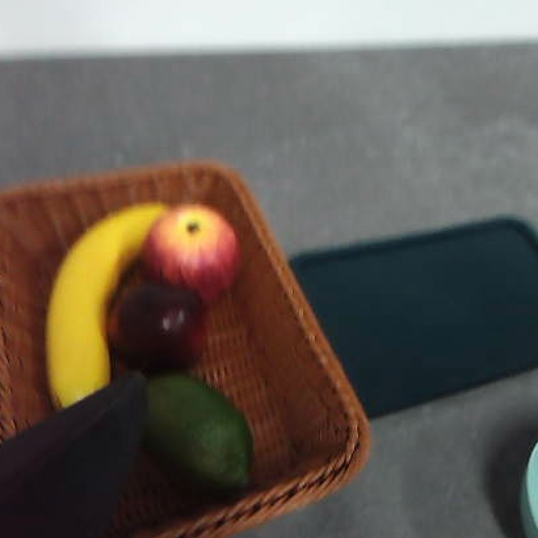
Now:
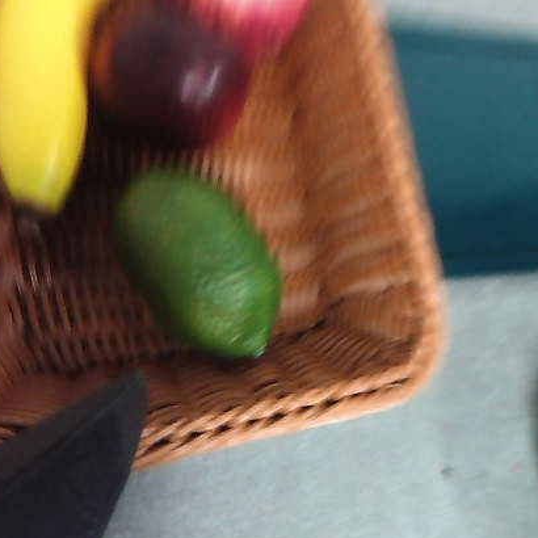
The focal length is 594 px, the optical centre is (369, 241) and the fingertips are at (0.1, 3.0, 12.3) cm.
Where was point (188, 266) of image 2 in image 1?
[179, 424]
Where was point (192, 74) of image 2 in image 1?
[167, 315]
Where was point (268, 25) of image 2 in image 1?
[213, 274]
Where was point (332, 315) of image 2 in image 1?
[300, 453]
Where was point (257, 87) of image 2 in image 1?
[221, 320]
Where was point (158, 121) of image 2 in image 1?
[152, 349]
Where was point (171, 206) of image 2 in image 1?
[164, 390]
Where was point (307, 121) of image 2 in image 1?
[256, 331]
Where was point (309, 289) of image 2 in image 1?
[281, 443]
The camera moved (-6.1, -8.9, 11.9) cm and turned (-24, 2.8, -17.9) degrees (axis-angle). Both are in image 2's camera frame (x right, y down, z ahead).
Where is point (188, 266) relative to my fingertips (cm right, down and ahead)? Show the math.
Match in image 1: (179, 424)
Lens distortion: small
Without the rotation = (179, 424) rotated by (24, -2.8, 17.9) degrees = (142, 103)
Parallax in y = 103 - 266 = -163 px
Pixels from centre = 103 - 241 = -138 px
Depth = (focal length · move down - pixels from centre · move ahead) / parallax = (594 · (-8.9) - (-138) · 11.9) / (-163) = (-5286.6 - (-1642.2)) / (-163) = -3644.4 / (-163) = 22.4 cm
Right of the camera = (x - centre x) · depth / focal length = (188 - 369) · 22.4 / 594 = -6.8 cm
Down from the camera = (y - centre y) · depth / focal length = (266 - 241) · 22.4 / 594 = 0.9 cm
From the fingertips = (right, down, depth) - fingertips = (-6.8, 0.9, 22.4) - (0.1, 3.0, 12.3) = (-6.9, -2.1, 10.1) cm
Between the fingers? no
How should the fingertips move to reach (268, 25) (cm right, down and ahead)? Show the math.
Match in image 1: (213, 274)
Lens distortion: small
Without the rotation = (213, 274) rotated by (24, -2.8, 17.9) degrees = (205, -44)
Parallax in y = -44 - 25 = -69 px
Pixels from centre = -44 - 241 = -285 px
Depth = (focal length · move down - pixels from centre · move ahead) / parallax = (594 · (-8.9) - (-285) · 11.9) / (-69) = (-5286.6 - (-3391.5)) / (-69) = -1895.1 / (-69) = 27.5 cm
Right of the camera = (x - centre x) · depth / focal length = (268 - 369) · 27.5 / 594 = -4.7 cm
Down from the camera = (y - centre y) · depth / focal length = (25 - 241) · 27.5 / 594 = -10.0 cm
From the fingertips = (right, down, depth) - fingertips = (-4.7, -10.0, 27.5) - (0.1, 3.0, 12.3) = (-4.8, -13.0, 15.2) cm
Between the fingers? no
